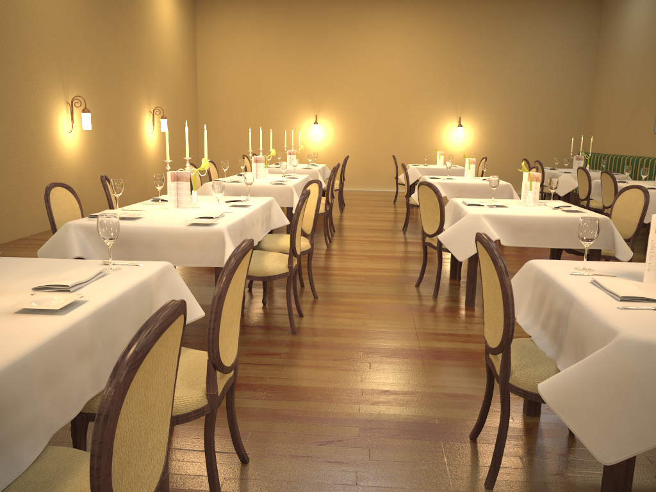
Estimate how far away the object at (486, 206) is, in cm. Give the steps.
Edges: (473, 206), (496, 206)
True size: about 18.5 cm
Apparent size = 496 - 473 = 23 px
Focal length: about 570 px
Depth = focal length * true size / apparent size = 570 * 18.5 / 23 = 458.5 cm
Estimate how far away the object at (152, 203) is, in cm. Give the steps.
Edges: (142, 203), (162, 204)
True size: about 15.7 cm
Apparent size = sqrt((162 - 142)^2 + (204 - 203)^2) = 20 px
Depth = focal length * true size / apparent size = 570 * 15.7 / 20 = 447.4 cm
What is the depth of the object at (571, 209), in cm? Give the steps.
Edges: (560, 209), (583, 209)
True size: about 18.3 cm
Apparent size = 583 - 560 = 23 px
Depth = focal length * true size / apparent size = 570 * 18.3 / 23 = 453.5 cm
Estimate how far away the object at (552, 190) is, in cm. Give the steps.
Edges: (553, 177), (552, 201)
True size: about 20.3 cm
Apparent size = sqrt((553 - 552)^2 + (201 - 177)^2) = 24 px
Depth = focal length * true size / apparent size = 570 * 20.3 / 24 = 482.1 cm
